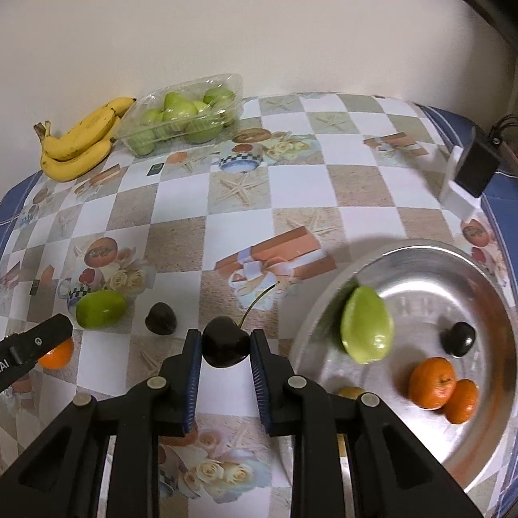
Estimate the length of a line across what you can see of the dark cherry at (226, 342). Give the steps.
Actual size ≈ 2.7 cm
Edges: (226, 316), (226, 367)
Size in pixels = 367 − 316 = 51 px
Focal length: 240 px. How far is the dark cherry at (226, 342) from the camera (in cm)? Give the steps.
Depth = focal length × actual size / size in pixels = 240 × 2.7 / 51 = 12.7 cm
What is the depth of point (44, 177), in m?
0.420
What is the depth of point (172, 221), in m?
0.253
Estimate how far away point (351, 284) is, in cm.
15.5
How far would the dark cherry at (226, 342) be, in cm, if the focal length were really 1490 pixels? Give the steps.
Depth = focal length × actual size / size in pixels = 1490 × 2.7 / 51 = 78.9 cm
